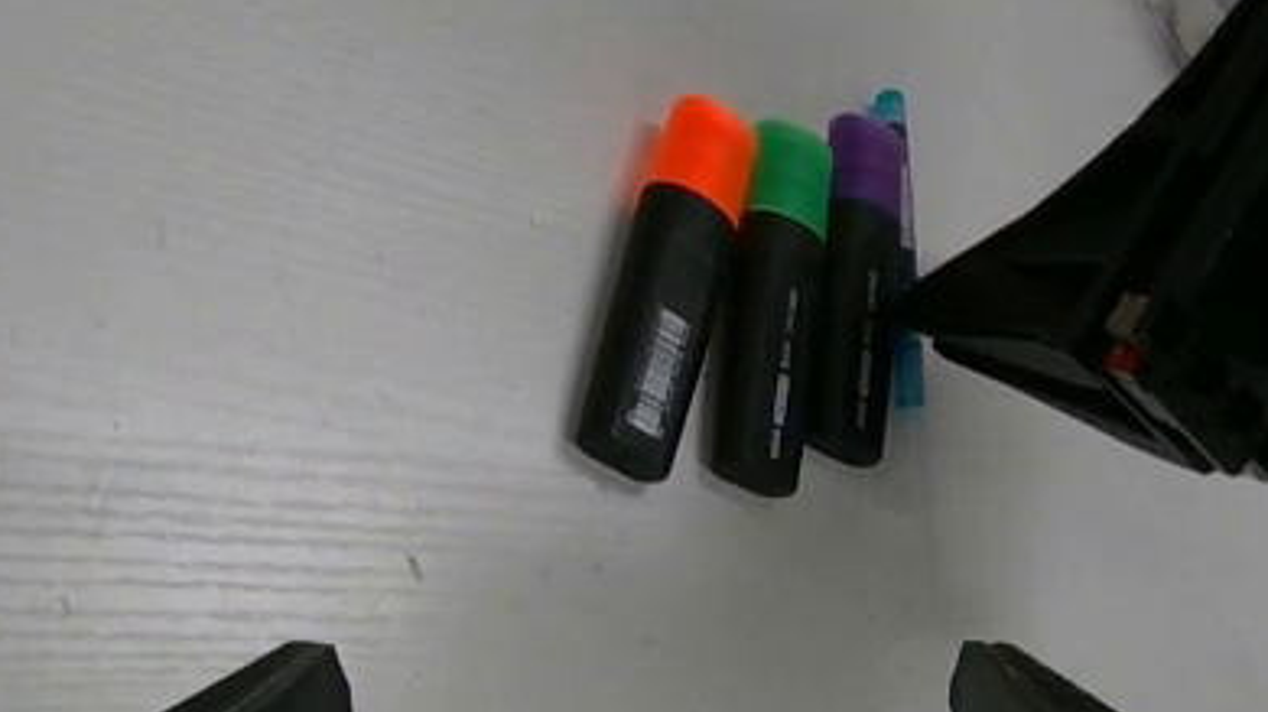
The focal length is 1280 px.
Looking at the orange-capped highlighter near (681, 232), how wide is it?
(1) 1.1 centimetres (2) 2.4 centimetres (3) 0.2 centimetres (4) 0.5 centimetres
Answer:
2
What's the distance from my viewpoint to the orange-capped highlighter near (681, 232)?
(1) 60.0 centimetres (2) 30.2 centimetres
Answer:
2
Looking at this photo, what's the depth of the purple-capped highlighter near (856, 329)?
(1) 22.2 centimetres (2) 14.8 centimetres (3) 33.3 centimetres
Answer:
3
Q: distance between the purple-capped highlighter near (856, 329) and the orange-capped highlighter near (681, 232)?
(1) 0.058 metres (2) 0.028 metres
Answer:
1
